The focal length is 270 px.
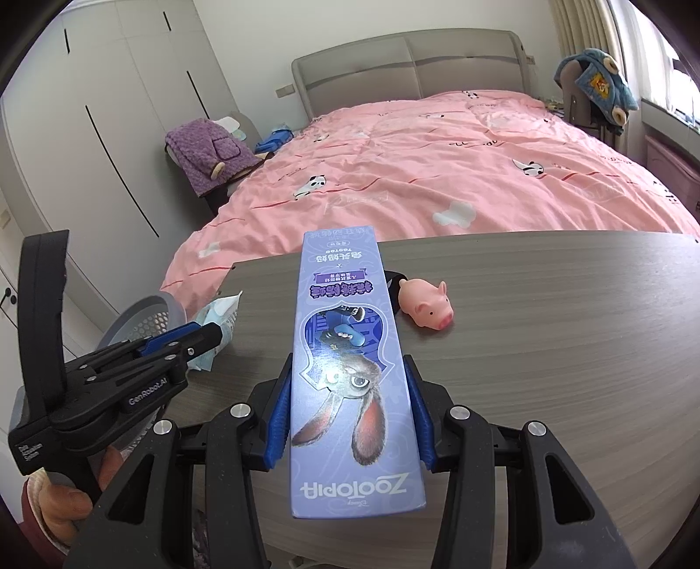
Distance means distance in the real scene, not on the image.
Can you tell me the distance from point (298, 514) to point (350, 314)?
0.08 meters

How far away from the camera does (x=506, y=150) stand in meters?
0.56

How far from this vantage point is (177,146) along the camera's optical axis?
109.1cm

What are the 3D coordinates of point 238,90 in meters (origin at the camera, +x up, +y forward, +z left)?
(1.907, 1.827, 1.053)

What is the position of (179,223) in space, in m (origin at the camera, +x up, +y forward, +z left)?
(0.437, 1.405, 1.076)

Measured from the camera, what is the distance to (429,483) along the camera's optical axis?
13.2 cm

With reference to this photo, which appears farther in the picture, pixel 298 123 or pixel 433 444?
pixel 298 123

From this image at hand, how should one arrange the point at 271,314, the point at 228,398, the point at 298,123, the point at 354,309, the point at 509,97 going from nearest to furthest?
the point at 354,309 → the point at 228,398 → the point at 271,314 → the point at 509,97 → the point at 298,123

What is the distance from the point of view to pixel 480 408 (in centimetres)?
15.6

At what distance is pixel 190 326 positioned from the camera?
0.614 feet

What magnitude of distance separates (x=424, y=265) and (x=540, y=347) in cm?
13.8

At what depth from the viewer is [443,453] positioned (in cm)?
6.2

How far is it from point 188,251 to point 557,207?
87.9 cm

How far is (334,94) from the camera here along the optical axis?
1687mm

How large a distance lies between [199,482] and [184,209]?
1745 millimetres

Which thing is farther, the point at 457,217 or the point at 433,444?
the point at 457,217

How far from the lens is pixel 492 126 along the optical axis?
31.10 inches

